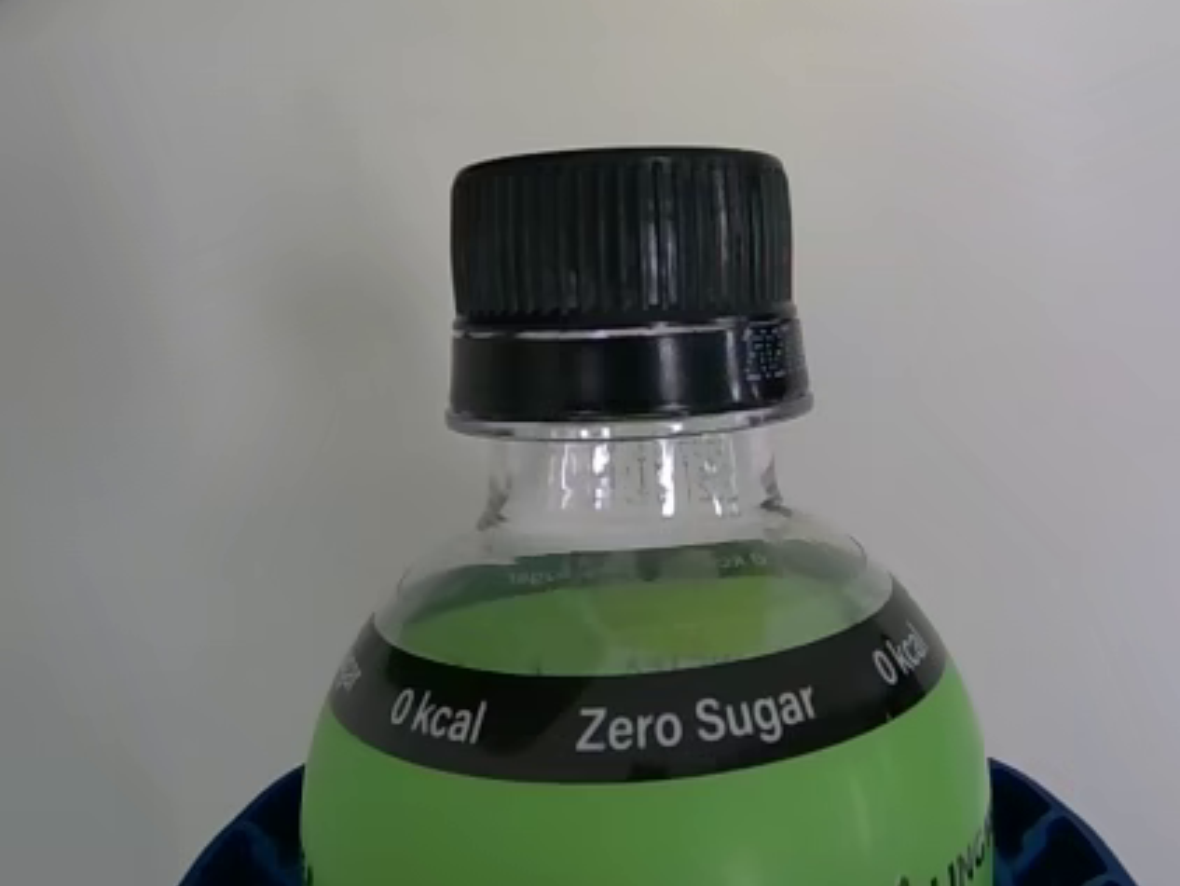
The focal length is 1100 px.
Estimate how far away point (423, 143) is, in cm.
21.5
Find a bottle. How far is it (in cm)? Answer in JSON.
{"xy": [650, 867], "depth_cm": 7.7}
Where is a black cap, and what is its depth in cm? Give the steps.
Pixel: (557, 283)
Edges: (456, 294), (788, 277)
Span in pixels = √((788 - 456)² + (294 - 277)²) = 332 px
Actual span ≈ 3.0 cm
Depth = focal length · actual span / span in pixels = 1100 · 3.0 / 332 = 9.9 cm
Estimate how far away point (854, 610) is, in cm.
9.5
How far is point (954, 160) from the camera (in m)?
0.241
